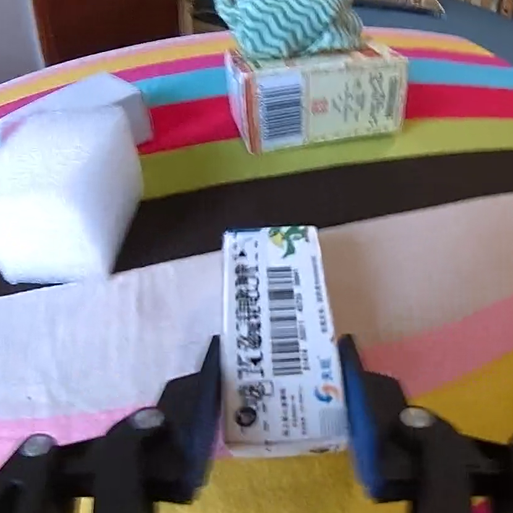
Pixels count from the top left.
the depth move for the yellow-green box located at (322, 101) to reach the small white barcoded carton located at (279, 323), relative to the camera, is closer
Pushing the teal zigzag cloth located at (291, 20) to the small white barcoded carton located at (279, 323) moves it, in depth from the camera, closer
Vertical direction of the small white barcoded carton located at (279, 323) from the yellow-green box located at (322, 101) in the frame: down
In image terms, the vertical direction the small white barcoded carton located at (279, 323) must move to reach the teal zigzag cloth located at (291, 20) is up.
